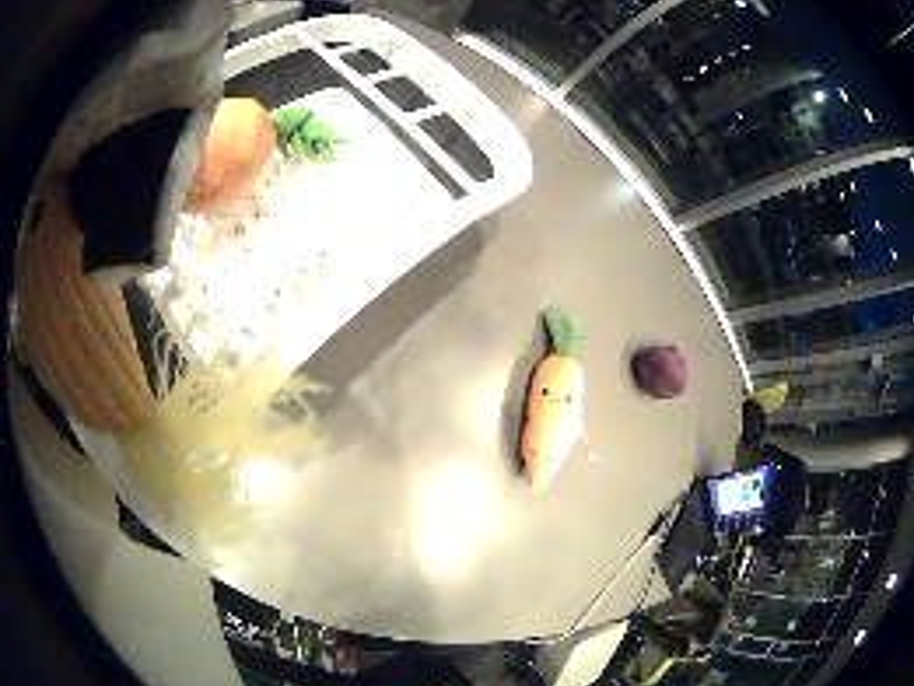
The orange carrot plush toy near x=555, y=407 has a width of 6 cm.
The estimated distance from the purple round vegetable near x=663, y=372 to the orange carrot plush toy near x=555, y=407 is 24 cm.
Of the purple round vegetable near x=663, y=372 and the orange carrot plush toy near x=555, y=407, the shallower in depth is the orange carrot plush toy.
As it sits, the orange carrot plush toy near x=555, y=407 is 6 cm tall.
